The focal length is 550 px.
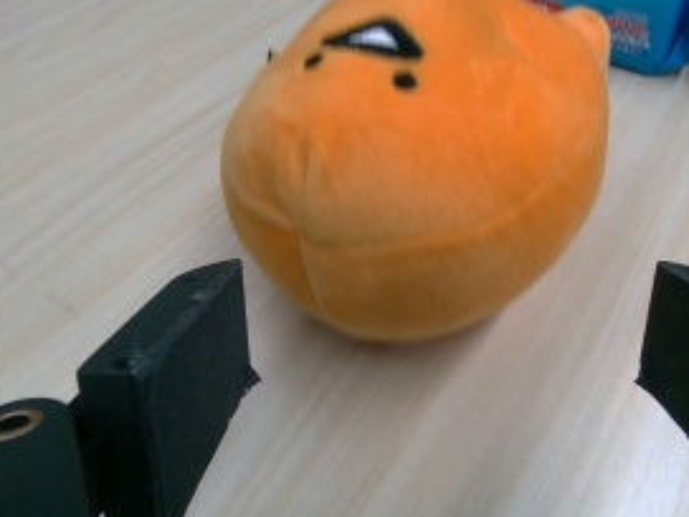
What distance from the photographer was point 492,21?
0.148 m

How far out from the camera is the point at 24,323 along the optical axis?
220mm

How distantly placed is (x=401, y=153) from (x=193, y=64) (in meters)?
0.234

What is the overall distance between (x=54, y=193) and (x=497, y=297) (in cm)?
21.0

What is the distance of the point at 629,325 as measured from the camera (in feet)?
0.670

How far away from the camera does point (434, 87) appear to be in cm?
13.9

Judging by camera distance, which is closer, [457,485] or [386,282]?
[386,282]

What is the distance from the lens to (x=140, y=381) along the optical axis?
6.7 cm

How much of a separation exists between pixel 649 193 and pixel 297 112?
0.189 meters

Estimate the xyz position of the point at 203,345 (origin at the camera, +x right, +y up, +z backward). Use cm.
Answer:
(-2.0, -1.3, -8.3)

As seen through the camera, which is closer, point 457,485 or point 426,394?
point 457,485

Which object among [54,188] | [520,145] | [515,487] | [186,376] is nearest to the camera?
[186,376]

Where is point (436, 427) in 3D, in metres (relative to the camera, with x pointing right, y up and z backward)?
(0.032, -0.057, -0.184)

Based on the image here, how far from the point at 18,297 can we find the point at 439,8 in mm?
192

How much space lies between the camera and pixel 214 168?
271 mm

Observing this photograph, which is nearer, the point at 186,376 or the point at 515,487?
the point at 186,376

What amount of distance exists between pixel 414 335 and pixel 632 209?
5.70 inches

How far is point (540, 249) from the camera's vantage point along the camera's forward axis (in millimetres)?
154

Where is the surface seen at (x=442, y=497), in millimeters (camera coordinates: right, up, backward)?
(31, -75, -170)

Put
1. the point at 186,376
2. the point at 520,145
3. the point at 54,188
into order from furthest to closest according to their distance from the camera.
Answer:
the point at 54,188 → the point at 520,145 → the point at 186,376

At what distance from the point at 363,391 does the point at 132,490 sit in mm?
129

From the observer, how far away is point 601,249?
22.9 cm

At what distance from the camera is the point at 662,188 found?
0.822 ft
